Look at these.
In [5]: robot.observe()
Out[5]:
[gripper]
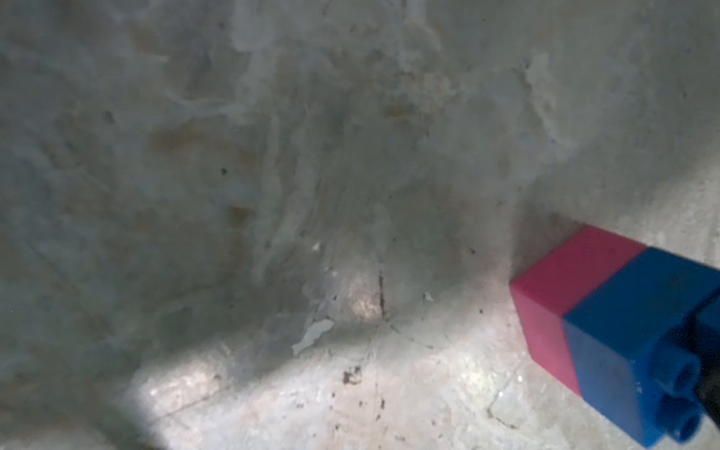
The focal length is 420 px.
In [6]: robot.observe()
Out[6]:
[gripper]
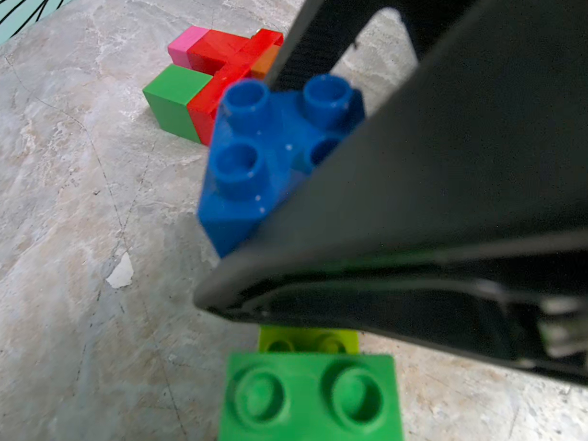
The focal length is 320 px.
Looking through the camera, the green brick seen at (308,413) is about 6.0 cm away.
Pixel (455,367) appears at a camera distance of 14.2 cm.
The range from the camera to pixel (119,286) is 18.2 cm.
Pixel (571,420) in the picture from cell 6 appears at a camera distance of 12.7 cm.
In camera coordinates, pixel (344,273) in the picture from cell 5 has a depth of 9.9 cm.
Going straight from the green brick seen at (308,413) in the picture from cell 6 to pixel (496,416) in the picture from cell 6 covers 11.7 cm.
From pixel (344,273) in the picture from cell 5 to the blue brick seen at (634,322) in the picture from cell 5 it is 7.0 cm.
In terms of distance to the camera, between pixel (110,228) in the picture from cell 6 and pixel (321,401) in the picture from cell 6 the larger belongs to pixel (110,228) in the picture from cell 6.
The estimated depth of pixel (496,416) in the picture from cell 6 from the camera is 13.1 cm.
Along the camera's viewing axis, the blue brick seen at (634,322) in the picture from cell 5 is 9.8 cm out.
